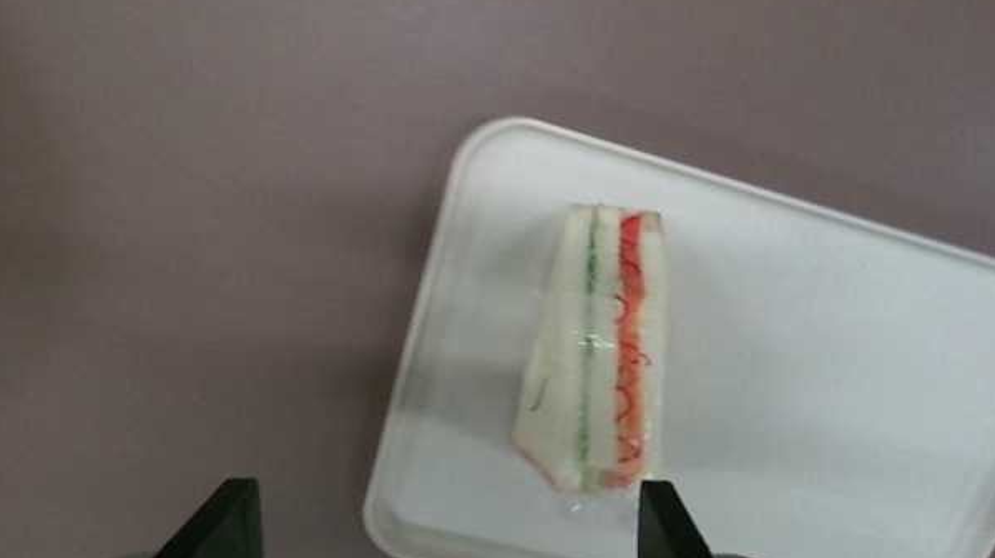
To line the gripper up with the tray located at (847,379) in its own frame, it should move 0.21 m right and 0.04 m down.
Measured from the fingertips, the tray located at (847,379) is 0.29 m away.
